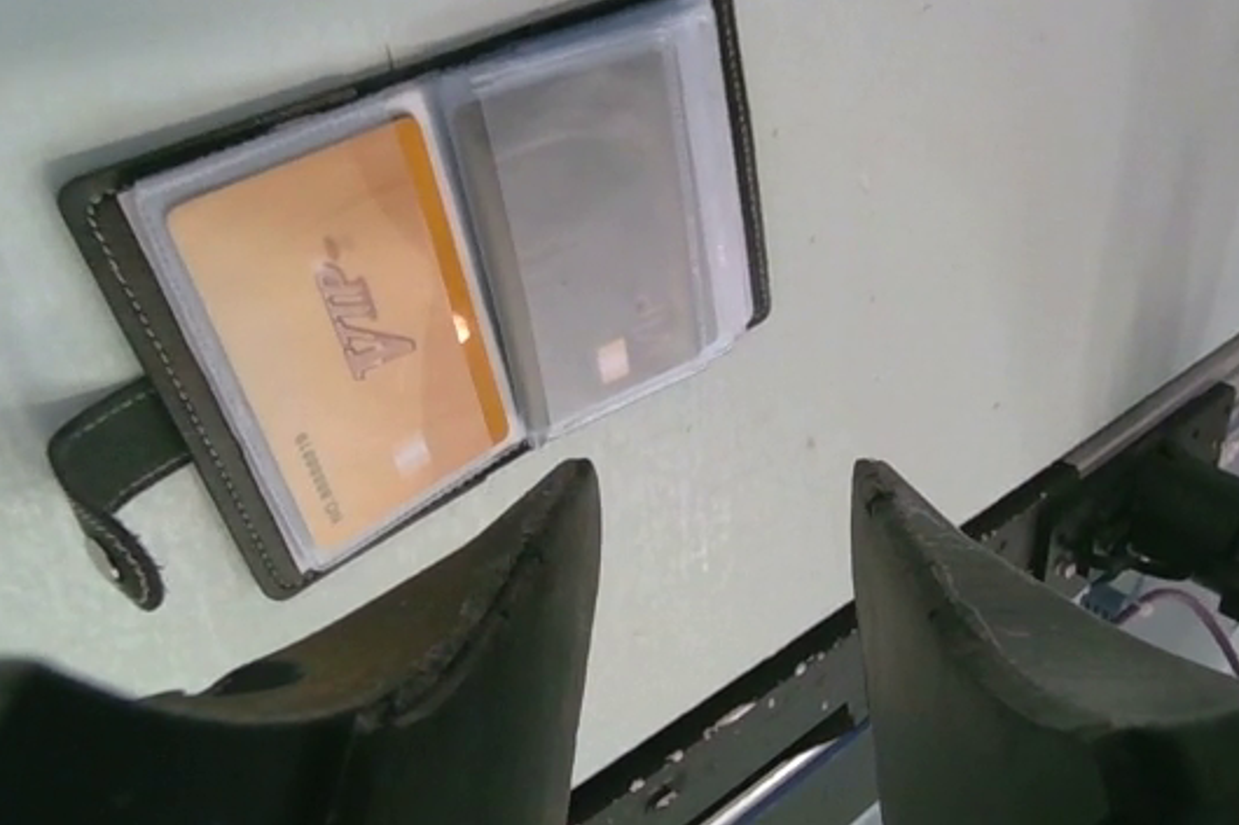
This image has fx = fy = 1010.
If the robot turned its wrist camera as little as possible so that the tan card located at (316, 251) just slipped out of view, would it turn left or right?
right

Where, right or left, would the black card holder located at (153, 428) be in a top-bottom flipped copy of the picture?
left

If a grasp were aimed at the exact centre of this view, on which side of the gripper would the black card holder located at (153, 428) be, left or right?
left

